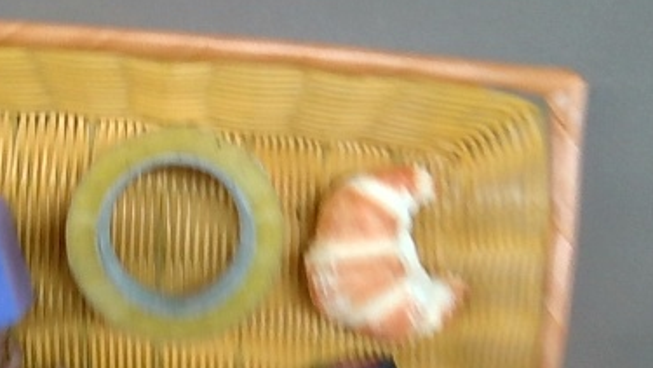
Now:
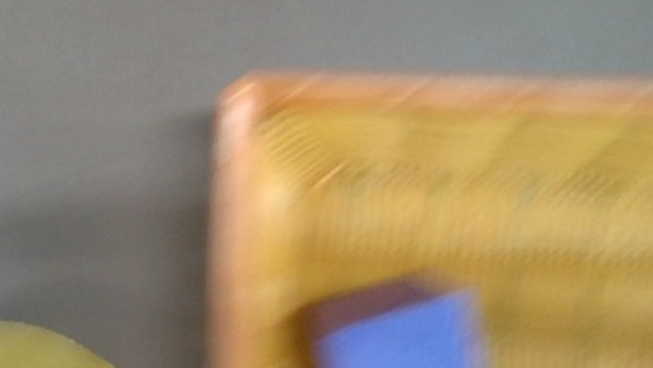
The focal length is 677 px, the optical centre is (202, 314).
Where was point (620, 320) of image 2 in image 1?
[185, 241]
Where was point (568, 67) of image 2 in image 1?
[124, 18]
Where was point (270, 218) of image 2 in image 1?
out of view
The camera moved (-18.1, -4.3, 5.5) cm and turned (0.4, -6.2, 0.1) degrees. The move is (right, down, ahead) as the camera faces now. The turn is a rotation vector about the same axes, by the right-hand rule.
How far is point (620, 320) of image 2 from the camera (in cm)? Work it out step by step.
In image 1: (185, 241)
Lens distortion: small
With the camera's turn undone = (185, 241) rotated by (-0.4, 6.2, -0.1) degrees = (258, 246)
Disparity in x = 258 - 620 = -362 px
Pixels from centre = 258 - 202 = 56 px
Depth = (focal length · move right - pixels from centre · move ahead) / disparity = (677 · (-18.1) - 56 · 5.5) / (-362) = (-12253.7 - 308) / (-362) = -12561.7 / (-362) = 34.7 cm
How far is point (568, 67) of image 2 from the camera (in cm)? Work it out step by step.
In image 1: (124, 18)
Lens distortion: small
With the camera's turn undone = (124, 18) rotated by (-0.4, 6.2, -0.1) degrees = (197, 26)
Disparity in x = 197 - 568 = -371 px
Pixels from centre = 197 - 202 = -5 px
Depth = (focal length · move right - pixels from centre · move ahead) / disparity = (677 · (-18.1) - (-5) · 5.5) / (-371) = (-12253.7 - (-27.5)) / (-371) = -12226.2 / (-371) = 33.0 cm
